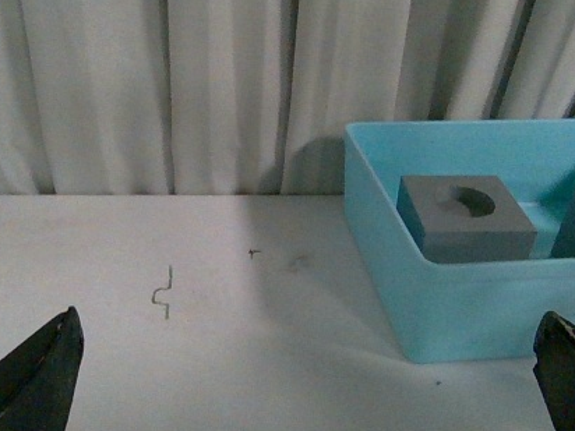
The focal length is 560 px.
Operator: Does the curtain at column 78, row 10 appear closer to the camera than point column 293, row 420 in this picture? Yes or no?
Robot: no
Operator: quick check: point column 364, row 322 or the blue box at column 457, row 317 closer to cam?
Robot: the blue box at column 457, row 317
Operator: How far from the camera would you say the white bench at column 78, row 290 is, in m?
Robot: 0.486 m
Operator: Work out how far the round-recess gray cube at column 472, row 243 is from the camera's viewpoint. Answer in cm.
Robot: 43.6 cm
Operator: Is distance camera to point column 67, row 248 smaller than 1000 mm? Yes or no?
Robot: yes
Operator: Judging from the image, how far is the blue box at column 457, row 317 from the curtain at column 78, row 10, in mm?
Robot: 413 mm
